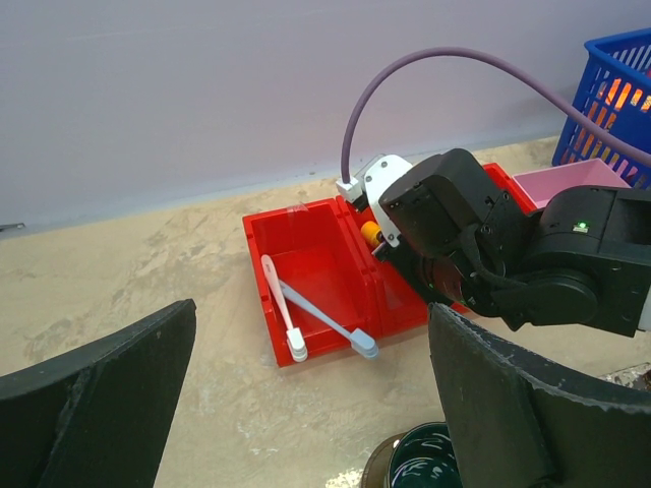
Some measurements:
The lateral offset of the white toothbrush seen at (295, 338) from the gripper fingertips is 3 centimetres to the left.
